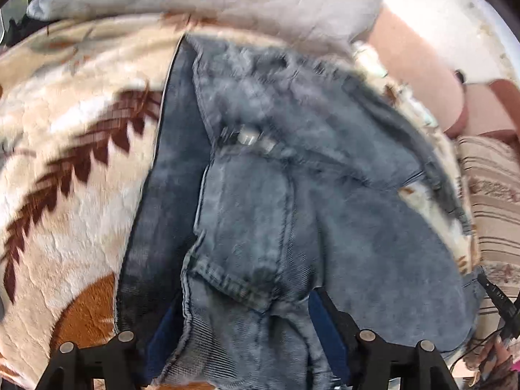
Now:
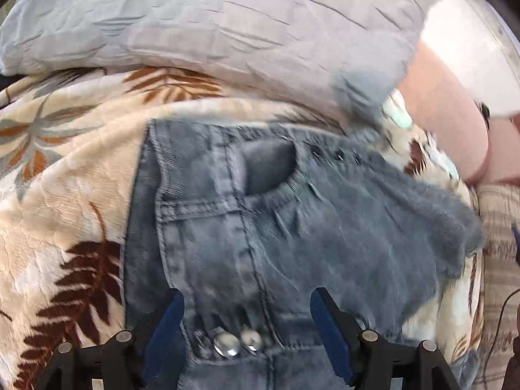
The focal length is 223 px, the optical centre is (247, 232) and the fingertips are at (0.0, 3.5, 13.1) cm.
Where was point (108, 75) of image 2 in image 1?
[143, 16]
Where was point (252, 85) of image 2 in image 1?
[252, 26]
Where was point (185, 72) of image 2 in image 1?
[203, 19]
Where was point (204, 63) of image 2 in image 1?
[219, 9]
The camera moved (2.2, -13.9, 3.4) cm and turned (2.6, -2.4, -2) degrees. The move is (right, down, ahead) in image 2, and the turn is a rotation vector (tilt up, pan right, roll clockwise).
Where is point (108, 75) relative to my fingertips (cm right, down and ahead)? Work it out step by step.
Same point in image 1: (143, 16)
Lens distortion: too large to triangulate
Depth ~ 16.6 cm
Right of the camera ~ -15.8 cm
Down from the camera ~ -17.8 cm
Offset = (right, down, depth) - fingertips = (-15.8, -17.8, 16.6) - (0.0, 3.5, 13.1) = (-15.8, -21.3, 3.5) cm
Between the fingers? no
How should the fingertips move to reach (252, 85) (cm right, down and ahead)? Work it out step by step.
Same point in image 1: (252, 26)
Lens distortion: too large to triangulate
Depth ~ 20.3 cm
Right of the camera ~ 0.5 cm
Down from the camera ~ -15.9 cm
Offset = (right, down, depth) - fingertips = (0.5, -15.9, 20.3) - (0.0, 3.5, 13.1) = (0.5, -19.4, 7.2) cm
Between the fingers? no
